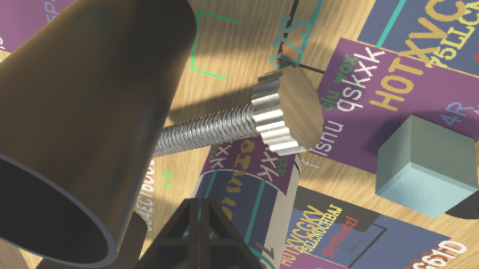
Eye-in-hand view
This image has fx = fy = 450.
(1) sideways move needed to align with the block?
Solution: 9.3 centimetres right.
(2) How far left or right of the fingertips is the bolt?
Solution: 3.0 centimetres right.
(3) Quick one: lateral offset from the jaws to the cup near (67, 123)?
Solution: 3.8 centimetres left.
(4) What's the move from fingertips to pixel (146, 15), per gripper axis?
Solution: 2.1 centimetres left / 3.2 centimetres up / 7.4 centimetres forward.
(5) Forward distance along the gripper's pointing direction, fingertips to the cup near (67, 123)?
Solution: 1.6 centimetres.
